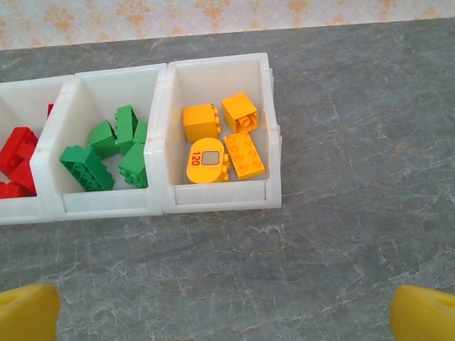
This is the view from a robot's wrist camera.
The red lego near [13, 153] is placed, relative to the green brick near [102, 136], to the left in this shot.
From the green lego near [81, 161], the spot where the red lego near [13, 153] is lies, in the camera's frame, 0.12 meters left, 0.01 meters up and 0.07 meters forward.
